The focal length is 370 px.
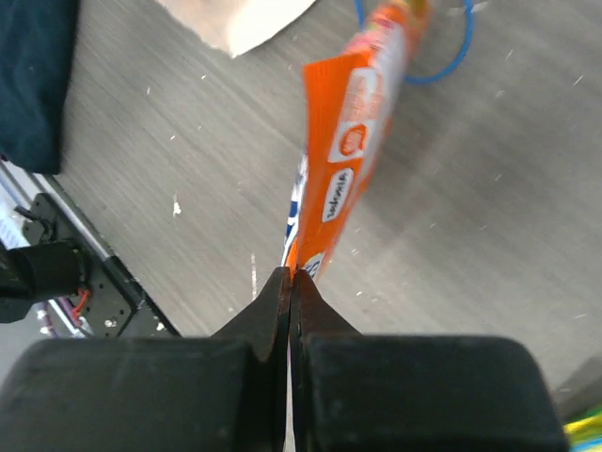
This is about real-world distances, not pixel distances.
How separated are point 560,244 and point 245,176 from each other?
0.242 m

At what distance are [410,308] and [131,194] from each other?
30.3 centimetres

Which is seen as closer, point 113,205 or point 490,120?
point 490,120

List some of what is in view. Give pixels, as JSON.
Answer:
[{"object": "orange packet", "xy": [343, 160]}]

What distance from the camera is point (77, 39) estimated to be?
0.406m

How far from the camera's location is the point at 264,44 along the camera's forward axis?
0.309 metres

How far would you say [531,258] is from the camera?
0.242 meters

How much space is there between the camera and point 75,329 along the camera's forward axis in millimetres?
453

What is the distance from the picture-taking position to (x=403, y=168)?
0.890 feet

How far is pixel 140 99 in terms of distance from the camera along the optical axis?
374mm

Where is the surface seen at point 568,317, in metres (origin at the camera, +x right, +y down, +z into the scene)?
(0.177, 0.057, 0.237)

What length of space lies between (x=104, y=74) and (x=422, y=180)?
34.8 cm

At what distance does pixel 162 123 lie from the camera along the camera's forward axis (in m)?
0.365

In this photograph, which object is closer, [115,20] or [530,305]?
[530,305]

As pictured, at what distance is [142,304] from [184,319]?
0.057m

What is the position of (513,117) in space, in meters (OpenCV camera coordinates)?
(0.141, -0.074, 0.238)

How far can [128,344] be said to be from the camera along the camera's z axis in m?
0.034

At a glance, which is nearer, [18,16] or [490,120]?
[490,120]
